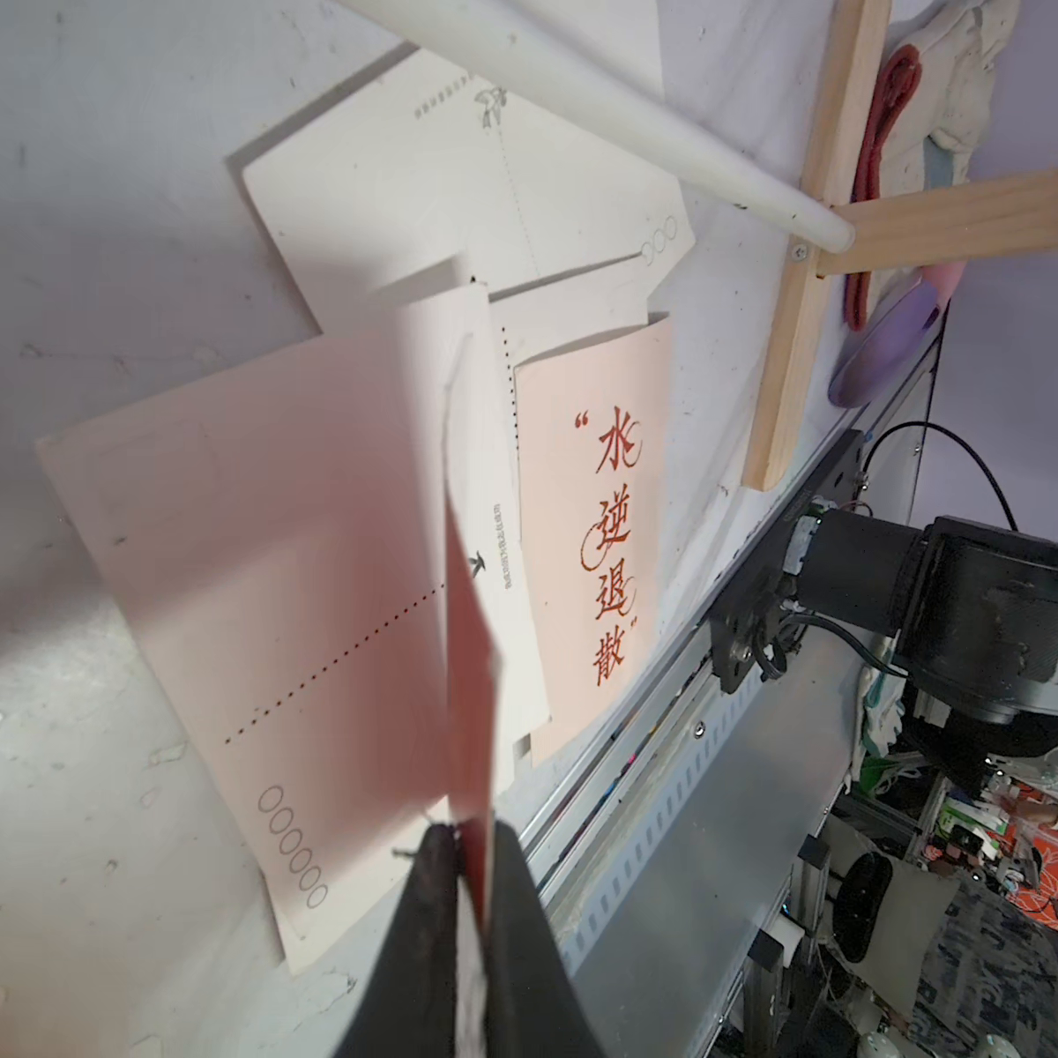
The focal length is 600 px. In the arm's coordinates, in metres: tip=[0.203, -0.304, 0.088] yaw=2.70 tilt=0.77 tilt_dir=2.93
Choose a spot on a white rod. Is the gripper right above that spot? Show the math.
White rod: pixel (485, 34)
Where the gripper would land: (285, 677)
Offset right in the image ≈ 0.044 m
Offset up in the image ≈ 0.127 m
Image right, in the arm's axes = (cos(yaw), sin(yaw)) = (cos(2.70), sin(2.70)) = (-0.904, 0.427)
Image up, in the arm's axes = (-sin(yaw), cos(yaw)) = (-0.427, -0.904)
Move = offset right × image right + offset up × image up = 0.044 × (-0.904, 0.427) + 0.127 × (-0.427, -0.904) = (-0.094, -0.096) m
Target = tip + move = (0.203, -0.304) + (-0.094, -0.096) = (0.109, -0.400) m
Length of the move = √((-0.094)² + (-0.096)²) = 0.134 m
Lined up (within 0.02 m)? 0.134 ≥ 0.02, so no
